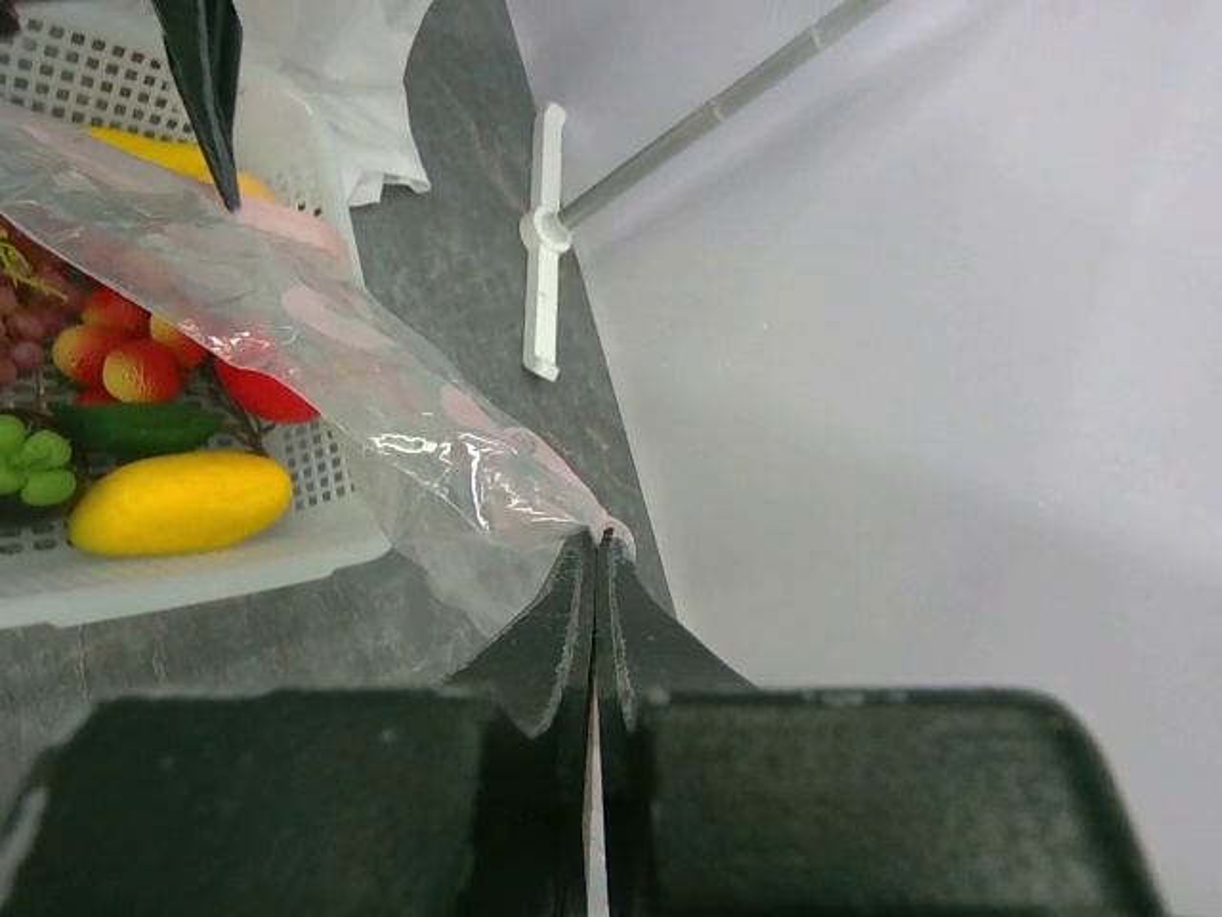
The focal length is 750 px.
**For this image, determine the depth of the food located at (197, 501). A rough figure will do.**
Somewhere near 0.44 meters.

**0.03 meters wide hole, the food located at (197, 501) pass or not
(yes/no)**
no

